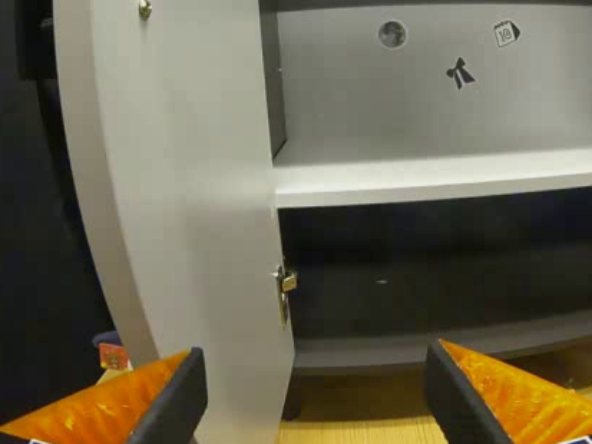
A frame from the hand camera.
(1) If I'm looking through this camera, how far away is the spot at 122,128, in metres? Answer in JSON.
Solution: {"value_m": 0.136}
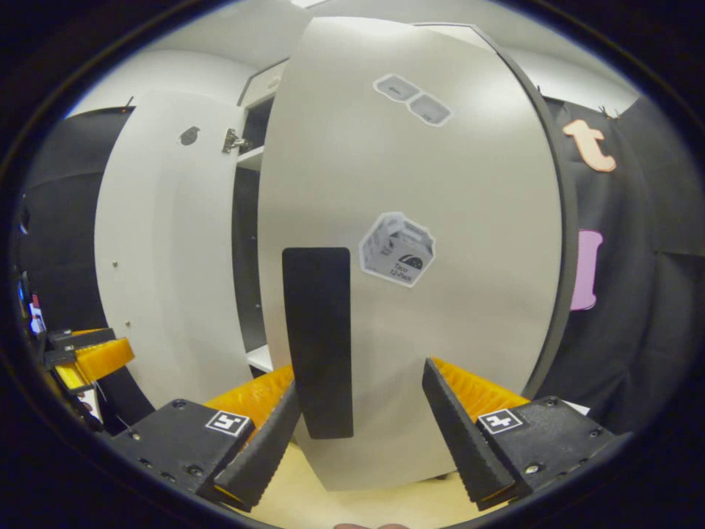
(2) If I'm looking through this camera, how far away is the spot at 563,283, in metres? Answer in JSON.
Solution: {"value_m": 0.149}
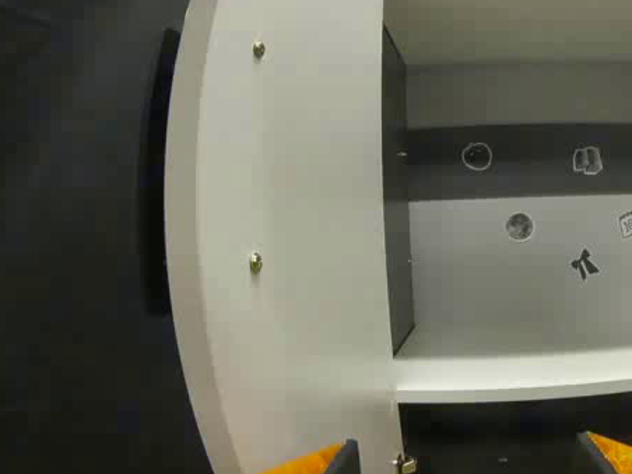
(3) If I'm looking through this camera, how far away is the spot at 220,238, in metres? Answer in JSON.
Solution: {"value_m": 0.155}
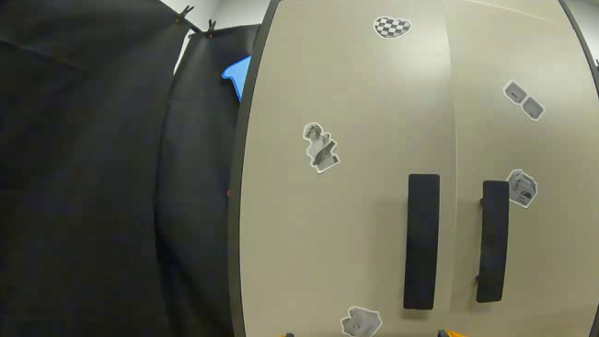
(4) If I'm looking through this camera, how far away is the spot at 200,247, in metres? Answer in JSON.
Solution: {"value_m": 0.881}
